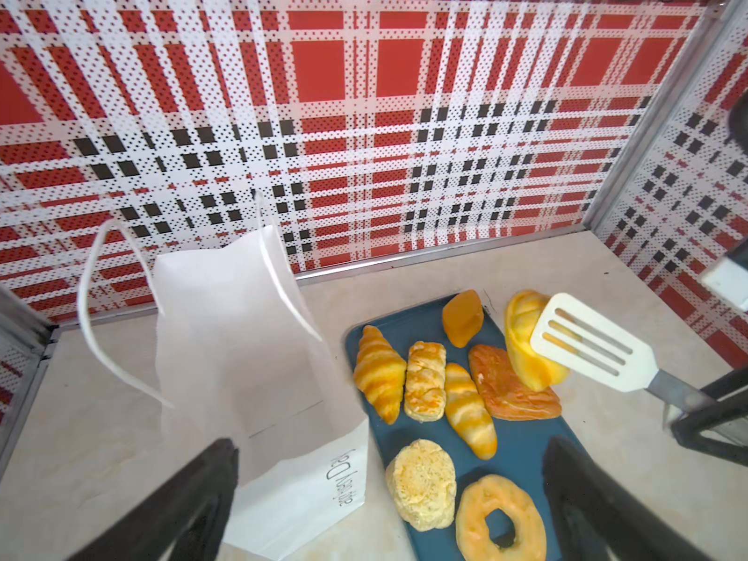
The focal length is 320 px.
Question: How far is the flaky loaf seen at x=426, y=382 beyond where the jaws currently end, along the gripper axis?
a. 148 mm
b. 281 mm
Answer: b.

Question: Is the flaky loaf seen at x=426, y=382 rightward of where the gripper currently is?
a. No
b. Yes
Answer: b.

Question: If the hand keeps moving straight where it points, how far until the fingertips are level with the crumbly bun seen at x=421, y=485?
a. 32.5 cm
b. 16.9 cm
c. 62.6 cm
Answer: b.

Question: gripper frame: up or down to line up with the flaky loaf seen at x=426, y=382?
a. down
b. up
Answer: a.

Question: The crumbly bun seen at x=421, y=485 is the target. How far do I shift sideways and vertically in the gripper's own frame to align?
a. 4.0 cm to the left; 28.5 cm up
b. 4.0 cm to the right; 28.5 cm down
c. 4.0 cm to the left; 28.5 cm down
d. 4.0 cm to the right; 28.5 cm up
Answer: b.

